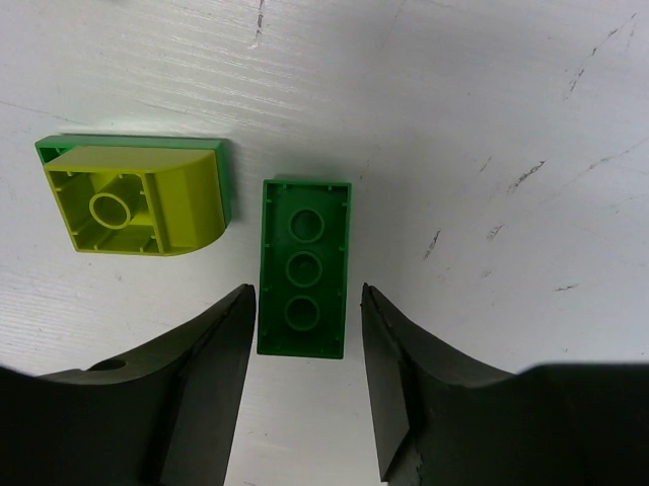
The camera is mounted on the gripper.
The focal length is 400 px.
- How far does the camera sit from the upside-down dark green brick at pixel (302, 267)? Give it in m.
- 0.144 meters
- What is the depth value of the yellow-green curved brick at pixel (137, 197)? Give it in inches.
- 5.2 inches
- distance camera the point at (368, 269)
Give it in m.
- 0.172 meters
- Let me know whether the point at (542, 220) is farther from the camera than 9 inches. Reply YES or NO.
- NO
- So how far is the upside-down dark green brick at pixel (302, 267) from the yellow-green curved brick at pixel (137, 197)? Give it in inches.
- 2.4 inches
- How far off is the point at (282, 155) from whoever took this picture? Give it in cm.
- 14.6 centimeters
